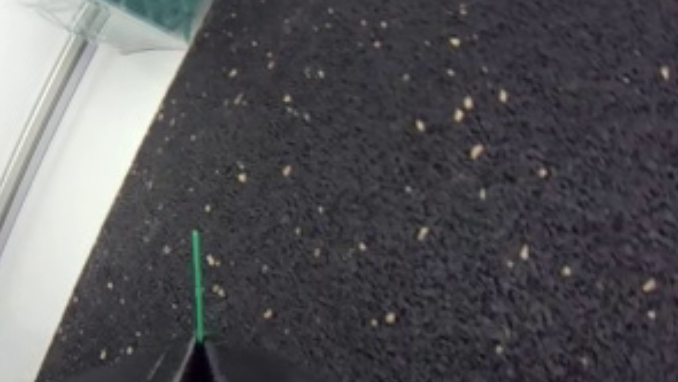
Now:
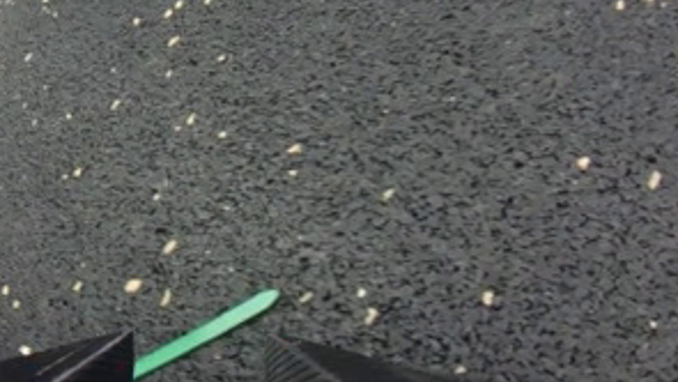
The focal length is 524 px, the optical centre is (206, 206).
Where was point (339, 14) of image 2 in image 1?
[661, 108]
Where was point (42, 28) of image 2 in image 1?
[295, 135]
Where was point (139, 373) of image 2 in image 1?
out of view
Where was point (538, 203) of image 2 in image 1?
out of view
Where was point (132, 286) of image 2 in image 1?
out of view
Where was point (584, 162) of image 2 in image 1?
out of view
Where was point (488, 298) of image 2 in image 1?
out of view
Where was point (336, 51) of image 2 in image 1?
[671, 157]
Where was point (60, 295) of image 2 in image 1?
out of view
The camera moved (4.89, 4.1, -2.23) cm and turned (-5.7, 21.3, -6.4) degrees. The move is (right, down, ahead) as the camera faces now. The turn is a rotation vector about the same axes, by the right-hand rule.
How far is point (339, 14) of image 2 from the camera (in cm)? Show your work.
Match in image 1: (661, 108)
Lens distortion: too large to triangulate
Depth by eye ≈ 18.7 cm
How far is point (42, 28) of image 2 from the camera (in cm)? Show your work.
Match in image 1: (295, 135)
Lens distortion: too large to triangulate
Depth by eye ≈ 29.2 cm
